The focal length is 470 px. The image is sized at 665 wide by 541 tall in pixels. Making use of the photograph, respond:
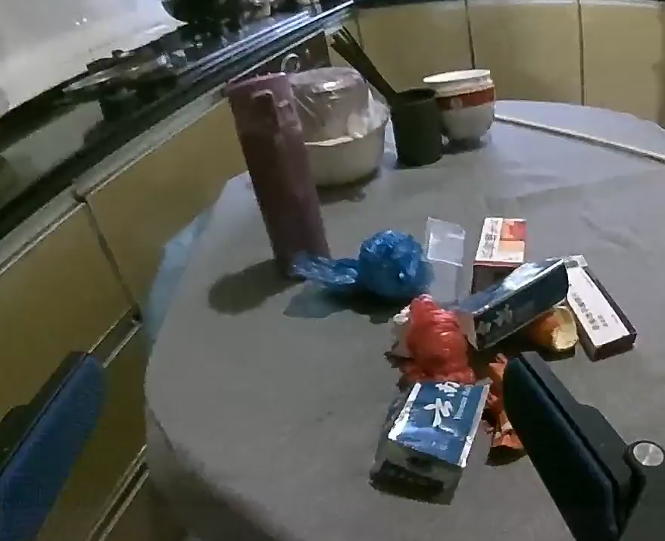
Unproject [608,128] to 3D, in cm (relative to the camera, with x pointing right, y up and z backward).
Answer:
(48.7, 23.2, -68.2)

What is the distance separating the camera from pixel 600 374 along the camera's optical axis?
0.334 metres

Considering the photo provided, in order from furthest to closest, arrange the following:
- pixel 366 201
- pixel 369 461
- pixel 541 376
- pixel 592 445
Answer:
pixel 366 201, pixel 369 461, pixel 541 376, pixel 592 445

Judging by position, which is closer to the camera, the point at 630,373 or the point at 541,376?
the point at 541,376

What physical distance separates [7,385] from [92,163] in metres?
0.331

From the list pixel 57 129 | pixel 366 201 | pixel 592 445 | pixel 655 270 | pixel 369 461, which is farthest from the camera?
pixel 57 129

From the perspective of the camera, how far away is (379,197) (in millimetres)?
632

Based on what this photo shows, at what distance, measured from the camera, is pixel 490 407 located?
327 millimetres

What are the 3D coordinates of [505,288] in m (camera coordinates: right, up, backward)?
(0.135, -0.016, -0.346)

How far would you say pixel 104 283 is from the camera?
24.73 inches

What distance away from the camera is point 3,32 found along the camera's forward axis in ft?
2.765

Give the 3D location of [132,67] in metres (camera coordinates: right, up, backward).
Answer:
(-0.345, 0.348, -0.696)

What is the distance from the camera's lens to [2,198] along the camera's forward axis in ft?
1.541

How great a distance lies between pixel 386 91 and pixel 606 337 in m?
0.472

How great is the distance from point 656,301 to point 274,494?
38.2 cm

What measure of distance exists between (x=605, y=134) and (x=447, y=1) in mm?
1079

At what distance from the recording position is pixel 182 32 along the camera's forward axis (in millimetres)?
1201

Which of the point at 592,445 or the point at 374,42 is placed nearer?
the point at 592,445

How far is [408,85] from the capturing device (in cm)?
168.4

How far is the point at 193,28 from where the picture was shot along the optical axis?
120.3 centimetres

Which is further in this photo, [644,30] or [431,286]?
[644,30]

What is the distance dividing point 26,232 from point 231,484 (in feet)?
1.354

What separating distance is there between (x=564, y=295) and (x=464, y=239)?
186 millimetres
